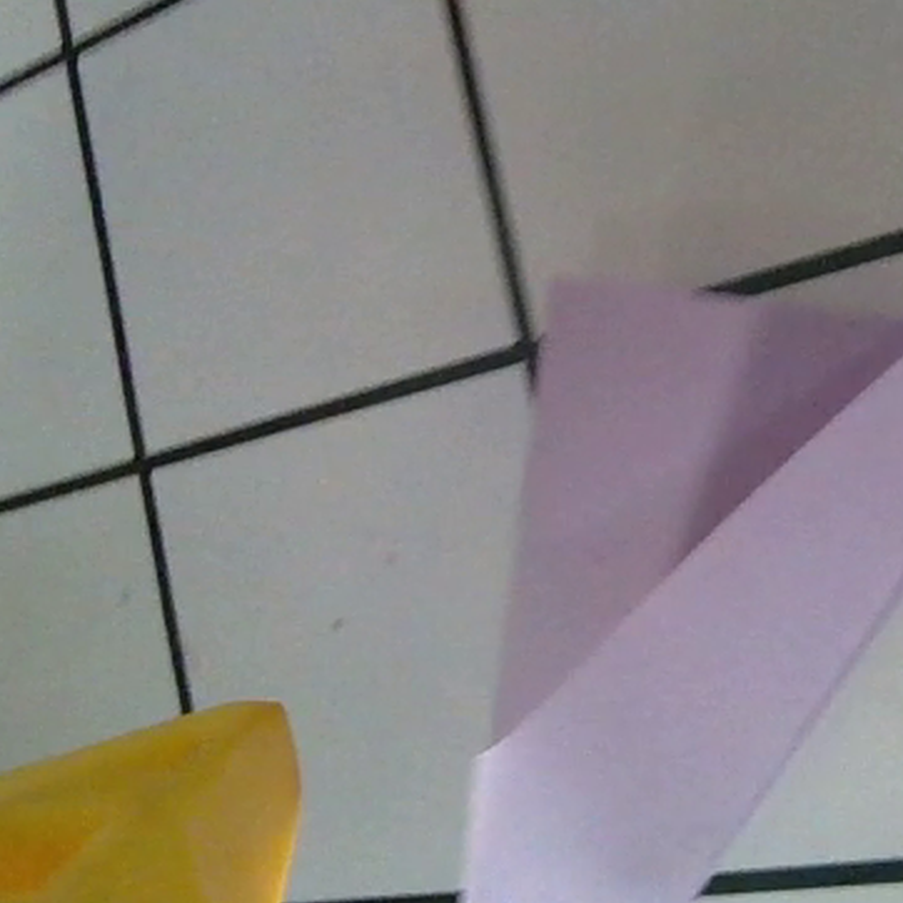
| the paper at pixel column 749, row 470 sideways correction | Right 1 inch. |
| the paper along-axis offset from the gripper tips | 3 inches. |
